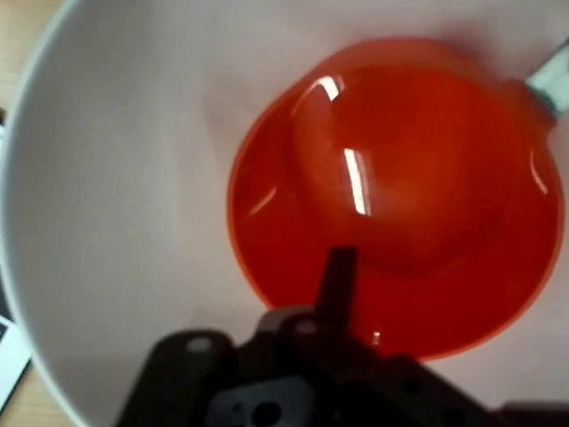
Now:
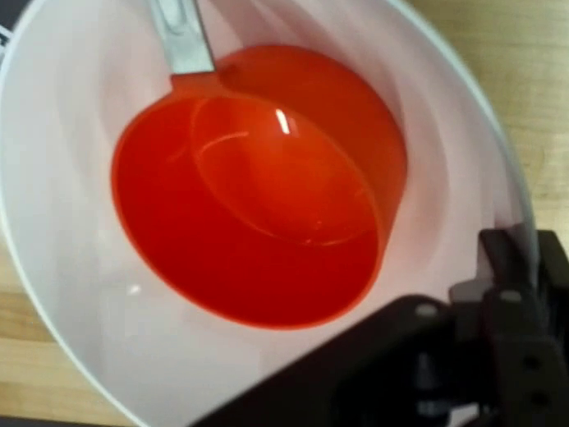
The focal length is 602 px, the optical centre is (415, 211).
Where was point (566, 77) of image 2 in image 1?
out of view
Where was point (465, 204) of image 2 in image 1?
hidden
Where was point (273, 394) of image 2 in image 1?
on the gripper
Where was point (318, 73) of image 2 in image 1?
hidden
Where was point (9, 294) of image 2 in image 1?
out of view
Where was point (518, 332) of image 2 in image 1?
on the gripper
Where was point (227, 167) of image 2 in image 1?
hidden
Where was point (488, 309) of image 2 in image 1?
on the gripper
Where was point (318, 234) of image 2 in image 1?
out of view
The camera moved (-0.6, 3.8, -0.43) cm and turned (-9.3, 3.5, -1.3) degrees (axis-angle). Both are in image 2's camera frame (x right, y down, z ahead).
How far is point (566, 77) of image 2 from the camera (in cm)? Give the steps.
In image 1: out of view, so can't triangulate
Depth ≈ 24.1 cm
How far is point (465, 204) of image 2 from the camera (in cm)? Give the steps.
In image 1: hidden, so can't triangulate
Depth ≈ 19.8 cm
